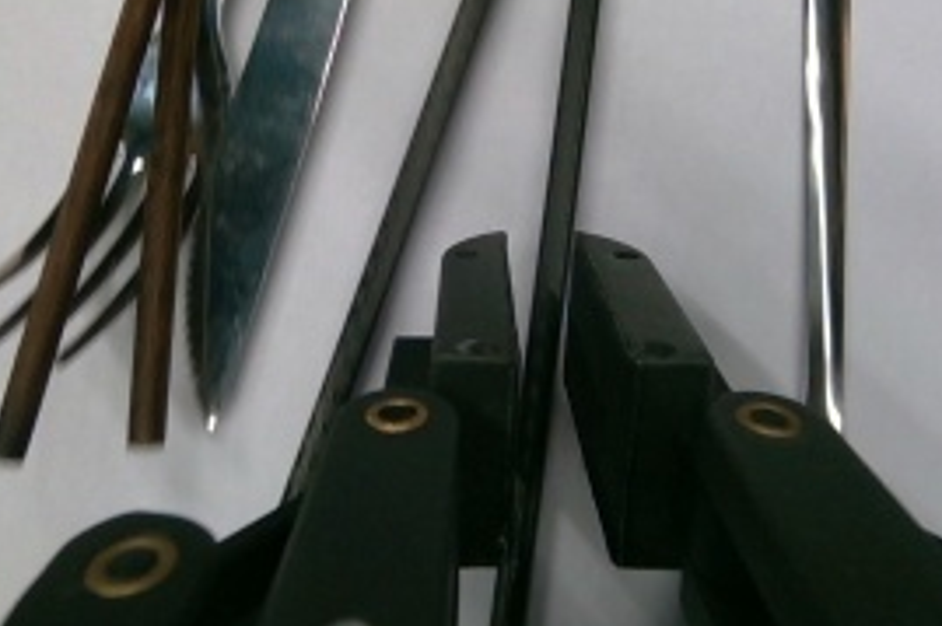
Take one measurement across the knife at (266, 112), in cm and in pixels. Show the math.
Actual size ≈ 1.4 cm
Edge pixels: (231, 101), (308, 126)
Size in pixels = √((308 − 231)² + (126 − 101)²) = 81 px
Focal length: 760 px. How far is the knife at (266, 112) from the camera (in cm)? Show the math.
Depth = focal length × actual size ÷ size in pixels = 760 × 1.4 ÷ 81 = 13.1 cm
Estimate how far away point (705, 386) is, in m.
0.071
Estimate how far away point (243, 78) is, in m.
0.132
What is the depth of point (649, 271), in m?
0.088
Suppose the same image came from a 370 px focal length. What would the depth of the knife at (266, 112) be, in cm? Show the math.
Depth = focal length × actual size ÷ size in pixels = 370 × 1.4 ÷ 81 = 6.4 cm
